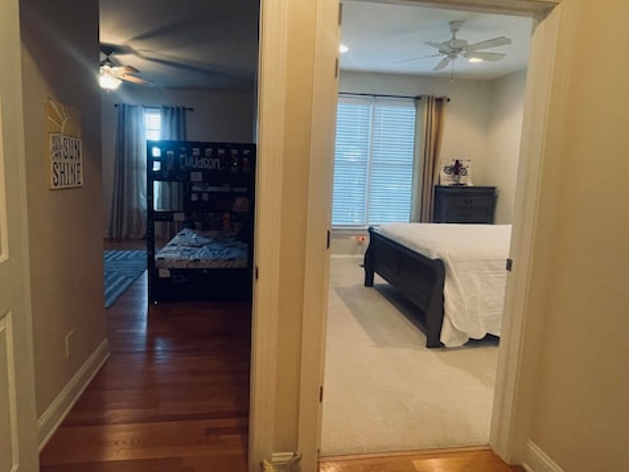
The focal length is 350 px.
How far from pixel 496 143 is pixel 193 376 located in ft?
16.8

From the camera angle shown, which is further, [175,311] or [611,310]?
[175,311]

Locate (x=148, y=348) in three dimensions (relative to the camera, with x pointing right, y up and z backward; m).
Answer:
(-1.23, -0.82, -2.58)

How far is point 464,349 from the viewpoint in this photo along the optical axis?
2969mm

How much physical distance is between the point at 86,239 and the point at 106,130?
4.54 metres

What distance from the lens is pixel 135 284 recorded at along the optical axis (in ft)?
12.6

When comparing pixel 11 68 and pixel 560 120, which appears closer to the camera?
pixel 11 68

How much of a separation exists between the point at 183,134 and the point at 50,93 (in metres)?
4.58

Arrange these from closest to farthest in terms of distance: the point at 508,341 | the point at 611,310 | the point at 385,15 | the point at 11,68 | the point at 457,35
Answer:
the point at 11,68
the point at 611,310
the point at 508,341
the point at 385,15
the point at 457,35

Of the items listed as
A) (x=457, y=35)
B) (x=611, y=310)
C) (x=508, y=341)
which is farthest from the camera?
(x=457, y=35)

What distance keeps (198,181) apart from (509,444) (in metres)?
2.93

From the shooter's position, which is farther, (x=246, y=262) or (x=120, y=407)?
(x=246, y=262)

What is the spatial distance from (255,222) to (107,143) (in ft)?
18.5

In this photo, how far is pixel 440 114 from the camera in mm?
5217

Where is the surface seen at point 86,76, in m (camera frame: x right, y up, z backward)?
(-1.33, 0.93, -1.86)

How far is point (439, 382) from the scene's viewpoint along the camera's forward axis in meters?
2.48

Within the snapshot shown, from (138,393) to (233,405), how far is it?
1.89 ft

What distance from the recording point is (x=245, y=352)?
263 cm

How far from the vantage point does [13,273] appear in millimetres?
1149

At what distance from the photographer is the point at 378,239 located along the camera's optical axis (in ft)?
13.2

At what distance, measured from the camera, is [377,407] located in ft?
7.10

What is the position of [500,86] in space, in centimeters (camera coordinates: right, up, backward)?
(264, 218, -522)

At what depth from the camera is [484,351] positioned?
298 cm
